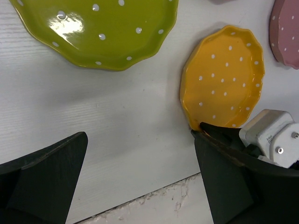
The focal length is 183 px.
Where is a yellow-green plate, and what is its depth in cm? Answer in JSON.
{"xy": [93, 28], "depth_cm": 21.0}
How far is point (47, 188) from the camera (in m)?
0.09
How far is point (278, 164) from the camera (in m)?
0.15
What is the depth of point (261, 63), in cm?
33.7
